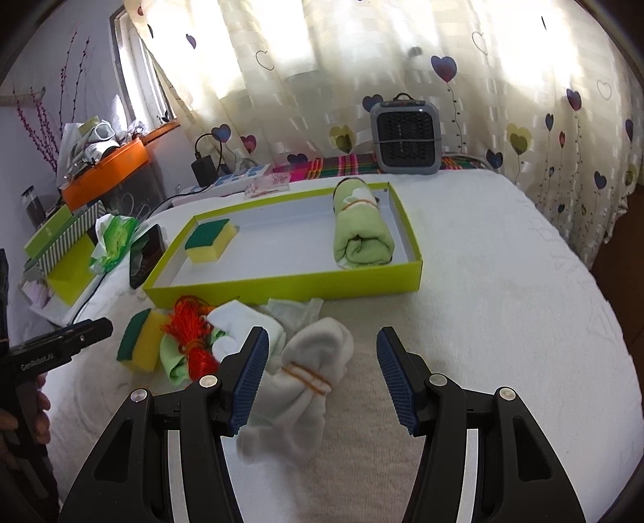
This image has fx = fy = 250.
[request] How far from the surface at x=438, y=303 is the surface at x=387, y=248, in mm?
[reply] about 63 millimetres
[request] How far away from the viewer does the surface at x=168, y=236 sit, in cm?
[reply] about 37.5 centimetres
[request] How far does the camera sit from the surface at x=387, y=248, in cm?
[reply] about 20.0 centimetres
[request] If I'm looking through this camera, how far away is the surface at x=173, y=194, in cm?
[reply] about 63.6 centimetres
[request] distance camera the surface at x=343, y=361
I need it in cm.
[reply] about 14.2 centimetres
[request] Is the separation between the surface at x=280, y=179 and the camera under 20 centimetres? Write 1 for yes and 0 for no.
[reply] 0
